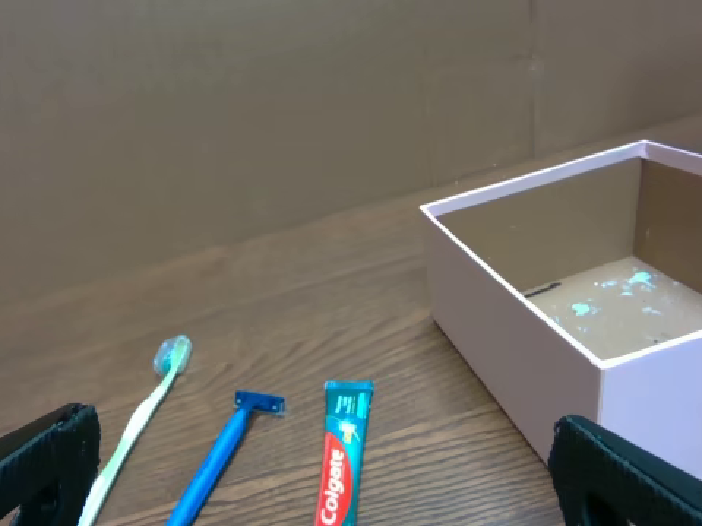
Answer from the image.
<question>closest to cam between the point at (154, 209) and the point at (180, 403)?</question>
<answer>the point at (180, 403)</answer>
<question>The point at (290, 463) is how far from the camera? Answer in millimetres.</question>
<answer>~301 mm</answer>
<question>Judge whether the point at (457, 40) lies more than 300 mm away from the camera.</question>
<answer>yes</answer>
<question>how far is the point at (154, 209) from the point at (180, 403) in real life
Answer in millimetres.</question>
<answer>~286 mm</answer>
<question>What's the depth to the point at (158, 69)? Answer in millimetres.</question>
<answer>~496 mm</answer>
